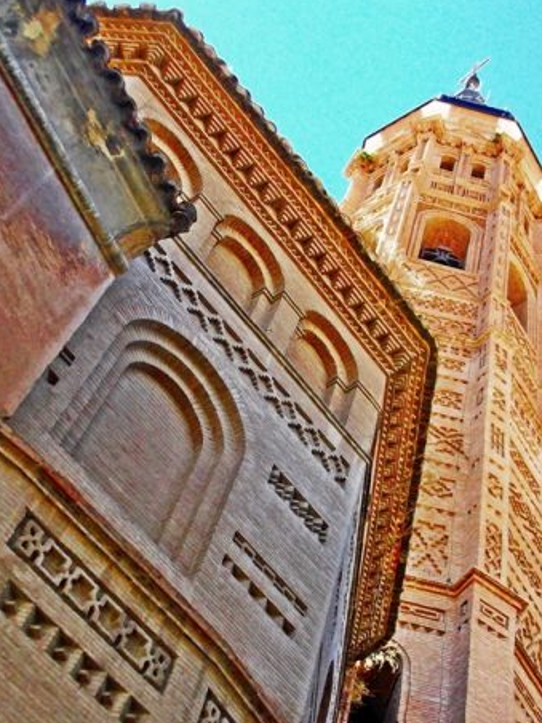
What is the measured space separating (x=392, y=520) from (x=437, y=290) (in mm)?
15510

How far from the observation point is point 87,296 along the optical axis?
22.7 ft

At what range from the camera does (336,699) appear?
10.7 meters

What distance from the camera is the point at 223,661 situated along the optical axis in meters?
6.82

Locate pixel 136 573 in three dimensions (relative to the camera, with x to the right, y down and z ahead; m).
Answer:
(-0.69, 1.09, 6.67)

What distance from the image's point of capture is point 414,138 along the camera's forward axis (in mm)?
33925

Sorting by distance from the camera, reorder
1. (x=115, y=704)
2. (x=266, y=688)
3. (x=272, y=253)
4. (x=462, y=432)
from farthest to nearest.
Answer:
(x=462, y=432) > (x=272, y=253) > (x=266, y=688) > (x=115, y=704)

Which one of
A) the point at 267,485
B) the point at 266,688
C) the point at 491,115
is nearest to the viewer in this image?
the point at 266,688

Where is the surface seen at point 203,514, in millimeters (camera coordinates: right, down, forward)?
(-416, 945, 8043)

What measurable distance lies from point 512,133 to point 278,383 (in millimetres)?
26507

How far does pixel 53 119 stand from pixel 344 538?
386 centimetres

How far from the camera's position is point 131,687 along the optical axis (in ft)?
20.4

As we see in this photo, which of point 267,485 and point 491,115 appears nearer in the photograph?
point 267,485

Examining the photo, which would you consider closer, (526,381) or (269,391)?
(269,391)

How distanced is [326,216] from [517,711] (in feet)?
28.7

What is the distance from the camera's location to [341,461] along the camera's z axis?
9843mm

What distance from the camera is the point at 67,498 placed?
6510 millimetres

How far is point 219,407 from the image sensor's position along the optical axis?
881 centimetres

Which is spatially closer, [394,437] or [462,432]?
[394,437]

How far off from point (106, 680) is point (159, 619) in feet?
1.93

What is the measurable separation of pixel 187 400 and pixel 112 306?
84 cm

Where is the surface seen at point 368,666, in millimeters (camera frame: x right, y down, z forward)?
(1239, 3868, 16378)

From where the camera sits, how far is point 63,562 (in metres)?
6.35
